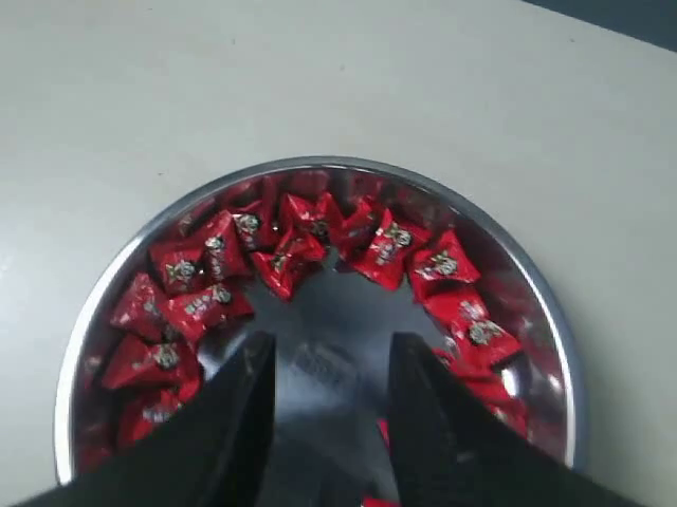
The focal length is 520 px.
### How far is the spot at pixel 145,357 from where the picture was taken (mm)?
About 260 mm.

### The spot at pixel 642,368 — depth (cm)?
It's about 26.8 cm away.

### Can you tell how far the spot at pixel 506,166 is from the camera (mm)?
Maybe 338 mm.

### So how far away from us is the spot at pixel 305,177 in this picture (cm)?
Its depth is about 29.9 cm.

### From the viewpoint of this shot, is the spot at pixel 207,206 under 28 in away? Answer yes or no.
yes

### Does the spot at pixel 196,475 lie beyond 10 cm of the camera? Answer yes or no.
no

